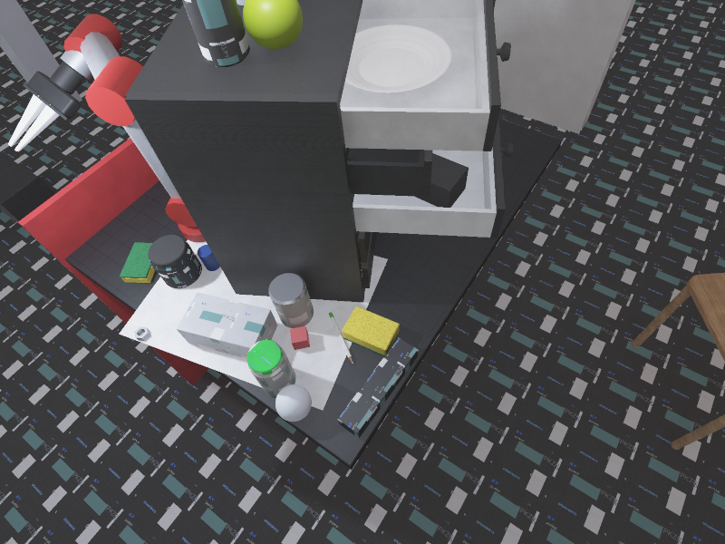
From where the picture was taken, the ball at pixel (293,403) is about 0.8 metres away.
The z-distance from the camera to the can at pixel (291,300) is 0.9 metres.
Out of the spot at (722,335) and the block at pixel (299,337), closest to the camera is the block at pixel (299,337).
